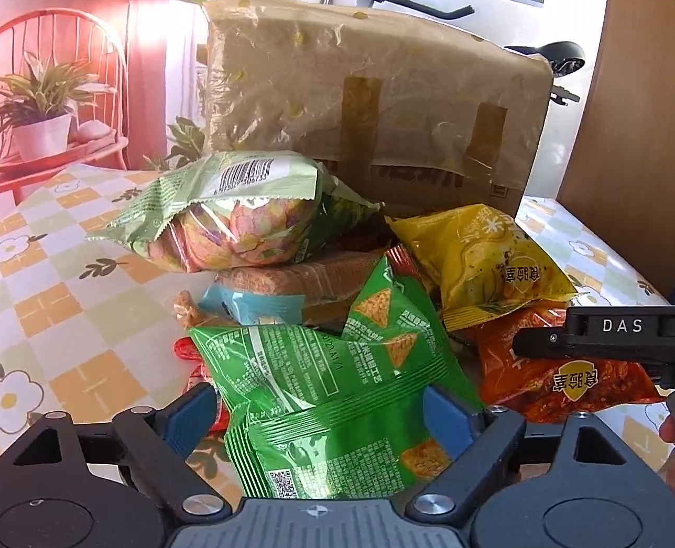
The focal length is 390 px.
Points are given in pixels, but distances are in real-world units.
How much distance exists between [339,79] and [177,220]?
165 mm

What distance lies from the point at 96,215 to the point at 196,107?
0.66m

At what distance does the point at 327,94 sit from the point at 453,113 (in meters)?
0.10

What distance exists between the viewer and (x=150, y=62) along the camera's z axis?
0.75 meters

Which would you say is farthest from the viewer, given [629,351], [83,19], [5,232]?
[83,19]

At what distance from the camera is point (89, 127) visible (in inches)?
27.92

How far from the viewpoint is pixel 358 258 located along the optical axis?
0.830ft

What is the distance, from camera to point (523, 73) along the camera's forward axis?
0.878 feet

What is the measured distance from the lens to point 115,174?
0.51 m

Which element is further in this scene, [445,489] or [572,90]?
[572,90]

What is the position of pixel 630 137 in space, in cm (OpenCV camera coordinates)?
(51.0, -24.4, 51.0)

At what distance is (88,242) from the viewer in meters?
0.35

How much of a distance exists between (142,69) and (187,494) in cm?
96.4

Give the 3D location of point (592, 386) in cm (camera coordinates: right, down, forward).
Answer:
(15.8, 6.6, 19.6)

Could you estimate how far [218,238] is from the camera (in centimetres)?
20.7

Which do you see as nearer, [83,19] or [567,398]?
[567,398]

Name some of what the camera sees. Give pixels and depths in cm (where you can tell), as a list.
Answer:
- potted plant [37, 105]: 58.1 cm
- taped cardboard box [368, 95]: 28.3 cm
- bright green chip bag [326, 388]
- pale green bag [232, 204]: 19.2 cm

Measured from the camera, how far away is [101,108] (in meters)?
0.71
